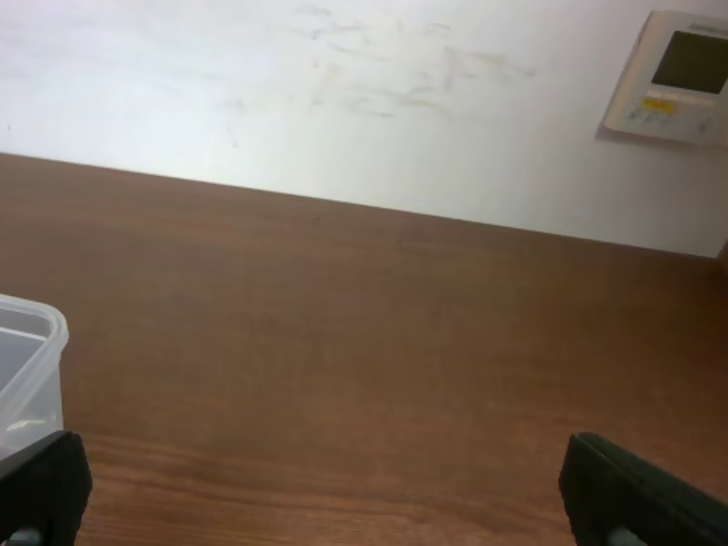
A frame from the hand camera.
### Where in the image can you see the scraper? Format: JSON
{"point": null}

### Report the depth value at the point at 370,36. (in mm) Format: JSON
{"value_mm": 534}

### Give me the depth of the white wall @ 219,74. (in mm) Format: JSON
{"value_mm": 543}

### How far from the point at 463,480 is the point at 108,481 in mm? Format: JSON
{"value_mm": 203}

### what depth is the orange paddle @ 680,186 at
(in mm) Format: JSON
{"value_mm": null}

